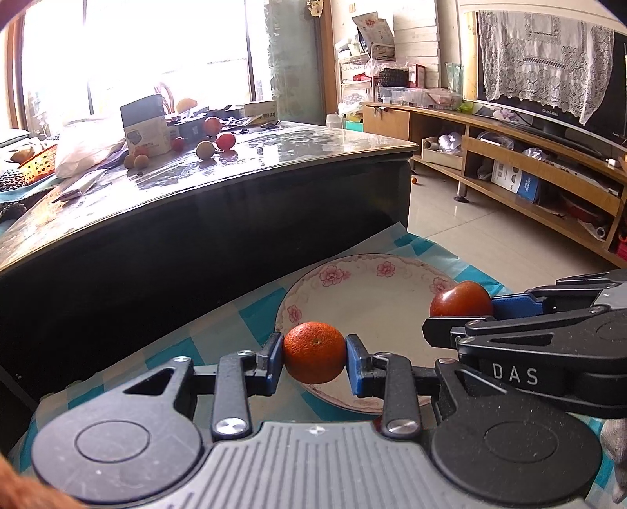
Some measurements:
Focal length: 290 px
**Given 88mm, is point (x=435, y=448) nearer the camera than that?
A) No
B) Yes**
B

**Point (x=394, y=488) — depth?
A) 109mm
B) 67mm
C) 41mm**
C

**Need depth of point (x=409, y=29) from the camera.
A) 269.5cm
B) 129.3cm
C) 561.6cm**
B

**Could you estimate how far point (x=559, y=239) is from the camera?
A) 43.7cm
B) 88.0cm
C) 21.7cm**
B

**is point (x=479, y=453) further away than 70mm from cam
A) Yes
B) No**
B

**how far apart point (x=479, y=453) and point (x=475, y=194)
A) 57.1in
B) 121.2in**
A

